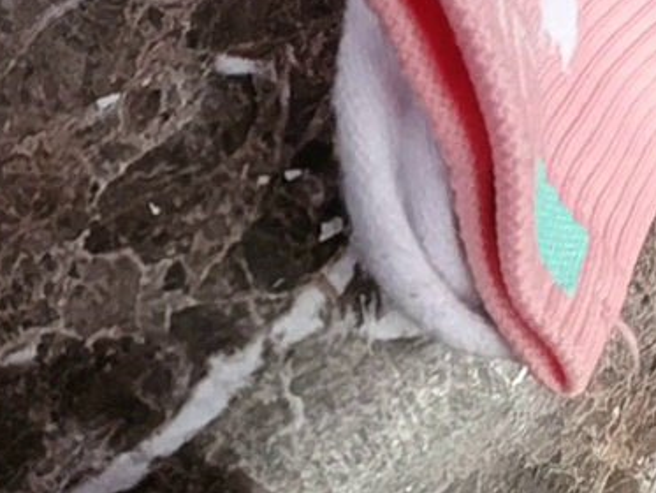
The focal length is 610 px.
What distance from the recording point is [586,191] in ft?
0.339

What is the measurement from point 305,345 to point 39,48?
0.229 feet

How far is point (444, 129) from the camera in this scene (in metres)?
0.075

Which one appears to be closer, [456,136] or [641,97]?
[456,136]

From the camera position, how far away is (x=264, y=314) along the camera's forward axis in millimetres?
104

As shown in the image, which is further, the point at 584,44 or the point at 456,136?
the point at 584,44

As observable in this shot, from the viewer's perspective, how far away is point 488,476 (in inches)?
4.72

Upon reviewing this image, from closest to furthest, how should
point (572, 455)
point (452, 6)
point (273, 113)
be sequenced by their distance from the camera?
point (452, 6)
point (273, 113)
point (572, 455)

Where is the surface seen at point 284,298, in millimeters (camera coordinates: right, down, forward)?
(-8, 9, 105)

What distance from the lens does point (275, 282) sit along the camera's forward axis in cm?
10.4

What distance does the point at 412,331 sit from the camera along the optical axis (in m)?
0.114

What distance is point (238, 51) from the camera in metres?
0.104

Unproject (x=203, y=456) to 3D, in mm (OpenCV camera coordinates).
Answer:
(-21, 36, 98)

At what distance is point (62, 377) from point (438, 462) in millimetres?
73

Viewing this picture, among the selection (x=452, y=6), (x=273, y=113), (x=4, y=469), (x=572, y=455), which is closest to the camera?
(x=452, y=6)

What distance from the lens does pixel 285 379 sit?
104mm

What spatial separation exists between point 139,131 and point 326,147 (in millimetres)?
34

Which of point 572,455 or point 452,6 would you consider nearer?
point 452,6

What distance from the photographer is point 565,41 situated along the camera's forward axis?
10.4cm

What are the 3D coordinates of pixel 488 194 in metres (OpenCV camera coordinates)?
(0.021, -0.007, 0.078)

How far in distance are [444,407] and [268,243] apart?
4.8 centimetres

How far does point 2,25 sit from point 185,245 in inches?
1.99
